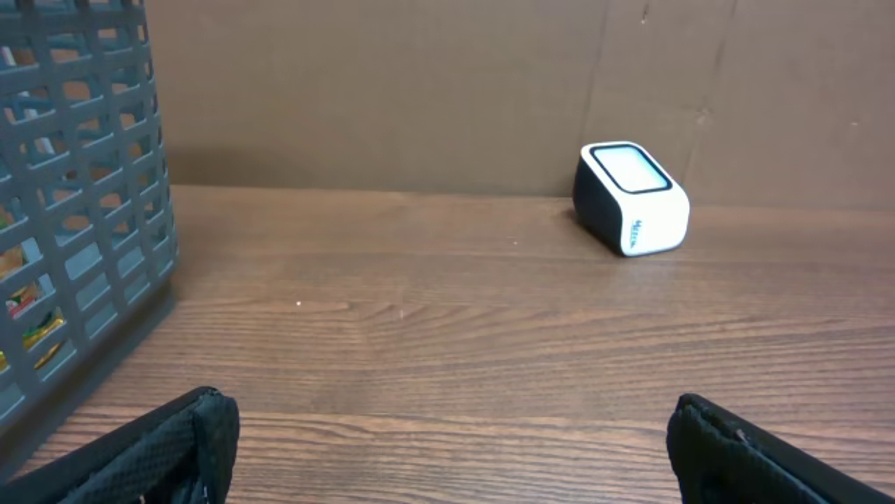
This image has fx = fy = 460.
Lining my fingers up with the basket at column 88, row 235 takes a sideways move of 21.7 centimeters to the left.
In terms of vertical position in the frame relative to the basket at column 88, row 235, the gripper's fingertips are further down.
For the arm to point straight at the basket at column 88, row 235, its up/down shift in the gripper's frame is 3.8 centimeters down.
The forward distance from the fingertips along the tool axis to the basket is 17.6 centimeters.
